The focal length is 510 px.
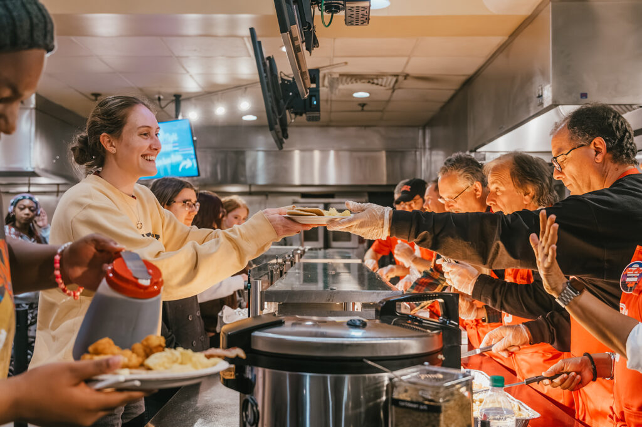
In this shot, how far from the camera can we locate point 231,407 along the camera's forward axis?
1.63 m

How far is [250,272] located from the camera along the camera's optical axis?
6.39ft

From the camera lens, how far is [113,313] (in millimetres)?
848

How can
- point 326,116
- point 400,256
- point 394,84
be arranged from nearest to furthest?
point 400,256
point 394,84
point 326,116

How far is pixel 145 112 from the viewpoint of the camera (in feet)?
6.28

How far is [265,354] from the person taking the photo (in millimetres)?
1022

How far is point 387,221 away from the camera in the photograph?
178cm

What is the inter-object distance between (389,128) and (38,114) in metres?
5.07

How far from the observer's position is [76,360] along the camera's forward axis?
2.77ft

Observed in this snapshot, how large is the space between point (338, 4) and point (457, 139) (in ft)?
12.0

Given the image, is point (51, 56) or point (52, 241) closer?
point (52, 241)

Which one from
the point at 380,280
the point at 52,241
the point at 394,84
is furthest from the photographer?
the point at 394,84

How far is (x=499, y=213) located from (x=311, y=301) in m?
0.82

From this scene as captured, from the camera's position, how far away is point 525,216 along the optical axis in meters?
1.73

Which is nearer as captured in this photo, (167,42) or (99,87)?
(167,42)

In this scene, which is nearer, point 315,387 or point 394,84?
point 315,387

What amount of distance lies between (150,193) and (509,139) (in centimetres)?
375

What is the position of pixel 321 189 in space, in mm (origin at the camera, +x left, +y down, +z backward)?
(-16, -400, -8477)

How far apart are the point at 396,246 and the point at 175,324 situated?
7.29 ft

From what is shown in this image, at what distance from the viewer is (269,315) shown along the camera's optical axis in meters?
1.20

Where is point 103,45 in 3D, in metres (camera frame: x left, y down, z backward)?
(1.97, -1.53, -4.64)

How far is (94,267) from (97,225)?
56 centimetres

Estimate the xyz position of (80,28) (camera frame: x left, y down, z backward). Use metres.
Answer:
(1.94, -1.50, -4.13)
